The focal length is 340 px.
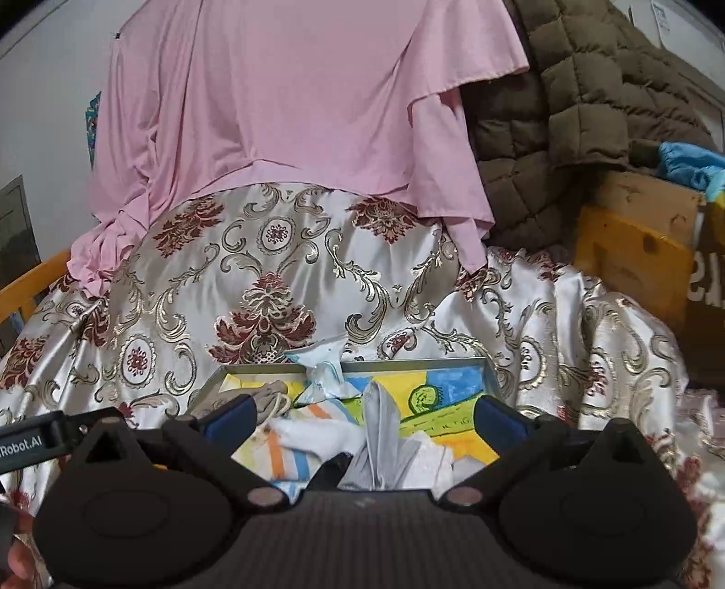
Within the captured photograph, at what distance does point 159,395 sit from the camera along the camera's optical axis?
401 millimetres

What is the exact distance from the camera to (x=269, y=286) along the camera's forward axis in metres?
0.494

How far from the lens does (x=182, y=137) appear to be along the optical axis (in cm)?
80.8

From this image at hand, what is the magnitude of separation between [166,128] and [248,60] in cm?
30.5

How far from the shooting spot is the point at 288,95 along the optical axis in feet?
2.566

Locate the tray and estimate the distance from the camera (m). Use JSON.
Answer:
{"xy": [406, 366], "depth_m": 0.408}

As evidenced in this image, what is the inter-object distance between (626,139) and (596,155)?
0.208 ft

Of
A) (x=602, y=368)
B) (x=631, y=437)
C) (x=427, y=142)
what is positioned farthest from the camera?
(x=427, y=142)

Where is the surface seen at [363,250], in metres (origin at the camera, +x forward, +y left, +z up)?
(0.514, -0.002, 0.067)

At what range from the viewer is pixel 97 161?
0.793 meters

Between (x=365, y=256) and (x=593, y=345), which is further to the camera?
(x=365, y=256)

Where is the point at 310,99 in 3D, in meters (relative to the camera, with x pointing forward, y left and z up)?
(0.791, 0.137, 0.521)

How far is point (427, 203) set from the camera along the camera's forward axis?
0.597 meters

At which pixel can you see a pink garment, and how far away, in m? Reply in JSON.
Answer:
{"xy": [292, 98], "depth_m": 0.786}

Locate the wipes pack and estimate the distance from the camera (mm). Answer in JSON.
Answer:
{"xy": [322, 368], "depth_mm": 372}

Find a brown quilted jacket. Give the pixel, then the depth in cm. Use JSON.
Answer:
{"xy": [567, 98], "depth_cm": 38.4}

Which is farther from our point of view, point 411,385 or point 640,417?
point 411,385

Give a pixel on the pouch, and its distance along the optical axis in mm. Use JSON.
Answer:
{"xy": [269, 396], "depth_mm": 353}

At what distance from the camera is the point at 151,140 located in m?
0.811

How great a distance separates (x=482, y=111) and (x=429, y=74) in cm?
12.4

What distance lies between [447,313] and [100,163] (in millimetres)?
1123

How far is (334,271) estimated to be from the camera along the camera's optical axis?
0.495 m
